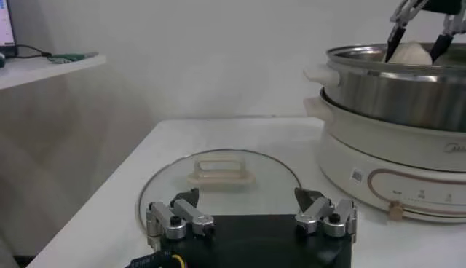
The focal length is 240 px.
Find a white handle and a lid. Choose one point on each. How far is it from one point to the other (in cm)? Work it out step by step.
White handle: at (317, 110), depth ≈ 40.7 cm
Lid: at (246, 183), depth ≈ 44.3 cm
Offset in the image plane ≈ 17.8 cm
Depth offset = 44.3 - 40.7 = 3.6 cm
Total distance = √(offset in the image plane² + depth offset²) = √(17.8² + 3.6²) = 18.2 cm
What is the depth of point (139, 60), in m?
0.708
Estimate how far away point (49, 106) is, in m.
0.788
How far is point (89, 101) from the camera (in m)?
0.772
